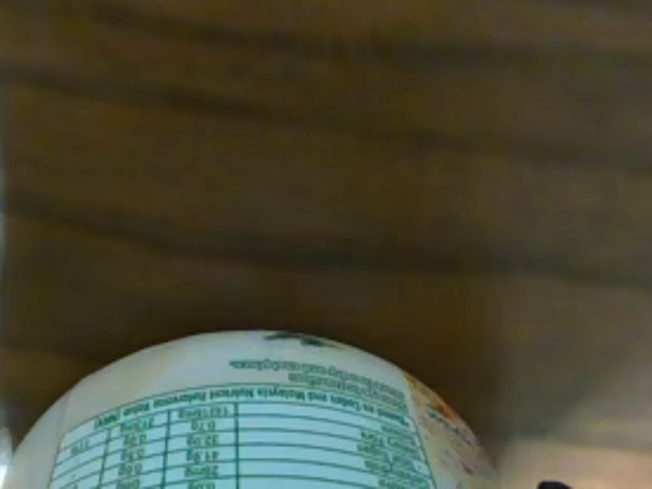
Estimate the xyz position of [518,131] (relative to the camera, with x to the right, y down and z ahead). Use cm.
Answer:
(2.1, -1.2, 8.7)

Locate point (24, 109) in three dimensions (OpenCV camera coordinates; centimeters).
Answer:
(-3.2, -1.4, 7.9)

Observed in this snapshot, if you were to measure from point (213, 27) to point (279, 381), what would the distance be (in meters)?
0.038

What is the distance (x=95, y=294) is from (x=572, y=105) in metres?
0.058

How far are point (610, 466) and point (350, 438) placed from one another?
2.06 inches

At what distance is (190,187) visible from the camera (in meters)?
0.085

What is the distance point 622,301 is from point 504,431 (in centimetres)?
2.4

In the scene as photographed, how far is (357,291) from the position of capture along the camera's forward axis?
0.094 meters

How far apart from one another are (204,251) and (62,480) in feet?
0.099

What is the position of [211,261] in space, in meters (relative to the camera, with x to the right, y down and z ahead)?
(-0.014, 0.002, 0.090)

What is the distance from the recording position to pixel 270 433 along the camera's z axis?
7.6cm

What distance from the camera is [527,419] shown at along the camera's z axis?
0.351ft

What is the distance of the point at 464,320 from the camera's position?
0.098 metres

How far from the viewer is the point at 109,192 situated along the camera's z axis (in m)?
0.084

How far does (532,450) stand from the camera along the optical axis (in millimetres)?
110

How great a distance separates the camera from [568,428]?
108 mm

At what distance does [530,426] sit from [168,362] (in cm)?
5.2

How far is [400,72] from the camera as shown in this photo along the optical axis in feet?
0.269
